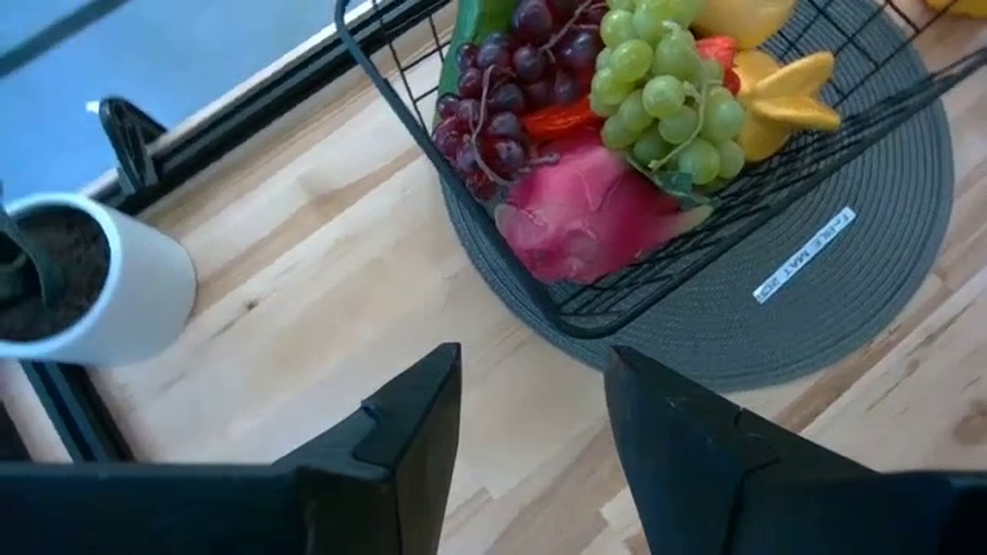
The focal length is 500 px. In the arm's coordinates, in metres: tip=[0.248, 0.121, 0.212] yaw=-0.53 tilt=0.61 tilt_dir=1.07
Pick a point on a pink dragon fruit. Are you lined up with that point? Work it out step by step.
Pink dragon fruit: at (594, 216)
Going straight down, the gripper lands at: (522, 401)
Error right in the picture: about 0.037 m
Error up in the picture: about 0.093 m
Picture right, in the arm's axes = (cos(yaw), sin(yaw)) = (cos(-0.53), sin(-0.53)) = (0.863, -0.506)
Picture up, in the arm's axes = (-sin(yaw), cos(yaw)) = (0.506, 0.863)
Move = error right * picture right + error up * picture up = 0.037 * (0.863, -0.506) + 0.093 * (0.506, 0.863) = (0.079, 0.062) m
Target = tip + move = (0.248, 0.121) + (0.079, 0.062) = (0.327, 0.183) m
Length of the move = sqrt(0.079^2 + 0.062^2) = 0.100 m
Lined up (within 0.02 m)? 0.100 >= 0.02, so no
